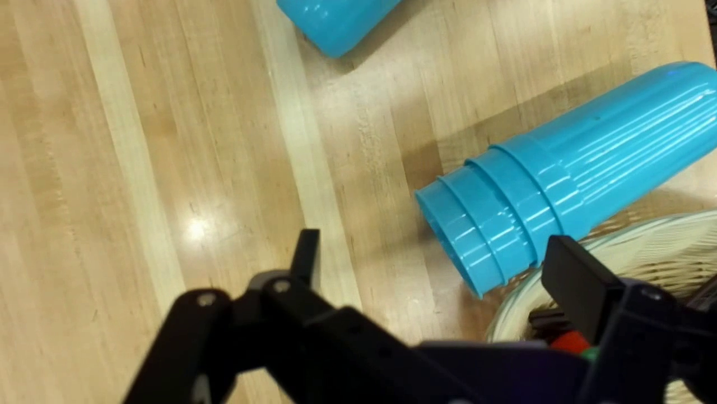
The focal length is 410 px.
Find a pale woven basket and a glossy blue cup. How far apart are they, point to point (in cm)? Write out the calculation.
Pale woven basket: at (661, 253), depth ~ 26.9 cm
Glossy blue cup: at (553, 180), depth ~ 21.4 cm
Offset across the image ~ 10.6 cm
Depth offset = 26.9 - 21.4 = 5.5 cm
Straight-line distance = sqrt(offset across the image**2 + depth offset**2) = sqrt(10.6**2 + 5.5**2) = 11.9 cm
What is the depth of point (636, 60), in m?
0.267
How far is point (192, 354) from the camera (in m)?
0.086
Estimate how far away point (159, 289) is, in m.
0.325
